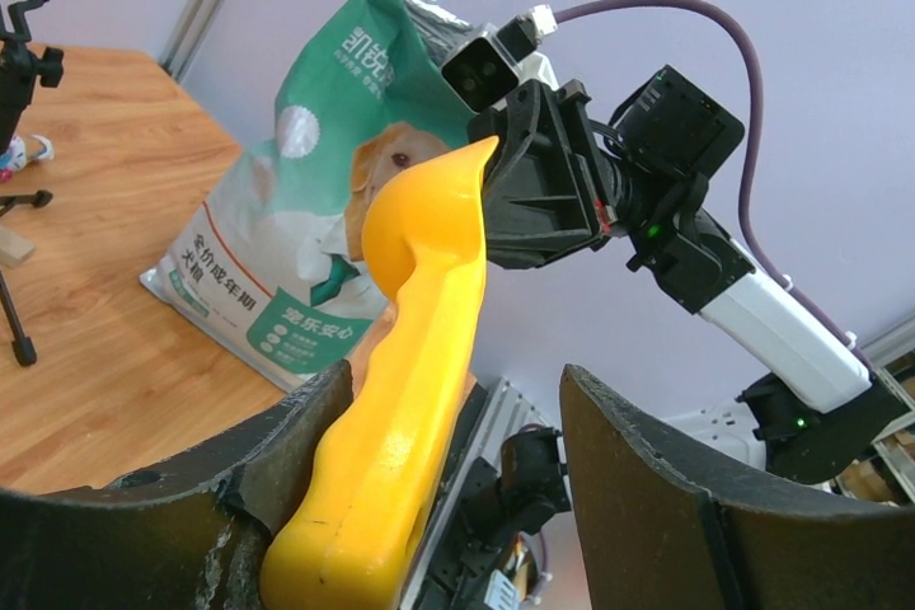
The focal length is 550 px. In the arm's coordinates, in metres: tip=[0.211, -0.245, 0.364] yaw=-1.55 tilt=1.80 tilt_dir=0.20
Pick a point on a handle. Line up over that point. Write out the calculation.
Handle: pixel (414, 369)
Spot straight below the gripper: below the image
Offset right in the image ≈ -0.017 m
Offset up in the image ≈ -0.018 m (measured in the arm's xy plane; from this camera angle, the point appears above the landing spot)
Image right, in the arm's axes = (cos(yaw), sin(yaw)) = (cos(-1.55), sin(-1.55)) = (0.021, -1.000)
Image up, in the arm's axes = (-sin(yaw), cos(yaw)) = (1.000, 0.021)
Move = offset right · image right + offset up · image up = -0.017 · (0.021, -1.000) + (-0.018) · (1.000, 0.021) = (-0.018, 0.017) m
Goal = tip + move = (0.211, -0.245) + (-0.018, 0.017) = (0.193, -0.228) m
Length of the move = √((-0.018)² + 0.017²) = 0.025 m
Already lined up (within 0.02 m)? 0.025 ≥ 0.02, so no
